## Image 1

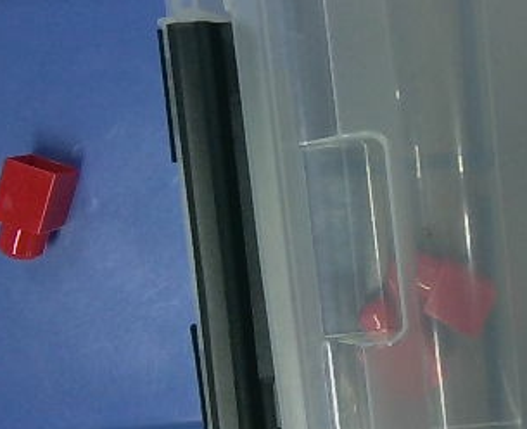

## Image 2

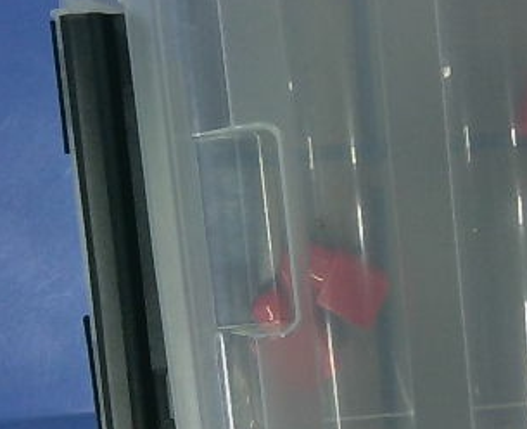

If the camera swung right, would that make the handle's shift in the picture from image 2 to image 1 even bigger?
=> No
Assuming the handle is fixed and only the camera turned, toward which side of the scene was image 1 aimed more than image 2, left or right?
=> Left
